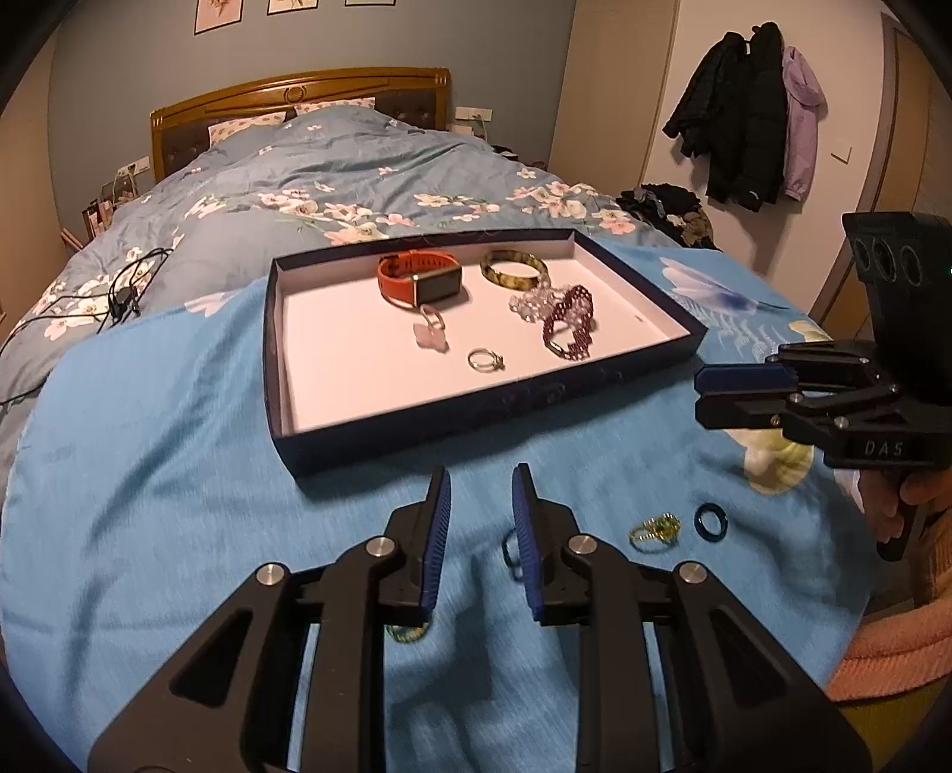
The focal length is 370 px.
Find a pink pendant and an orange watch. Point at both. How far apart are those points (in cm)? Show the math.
Pink pendant: pixel (432, 333), depth ≈ 23.0 cm
Orange watch: pixel (420, 280), depth ≈ 24.7 cm
Offset across the image ≈ 4.2 cm
Depth offset = 24.7 − 23.0 = 1.7 cm
Distance = √(offset across the image² + depth offset²) = √(4.2² + 1.7²) = 4.5 cm
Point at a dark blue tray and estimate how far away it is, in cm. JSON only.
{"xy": [494, 411], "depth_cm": 18.4}
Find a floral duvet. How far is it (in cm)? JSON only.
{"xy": [334, 179], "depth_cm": 82.7}
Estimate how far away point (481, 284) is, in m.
0.299
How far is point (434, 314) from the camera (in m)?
0.259
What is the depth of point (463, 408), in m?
0.171
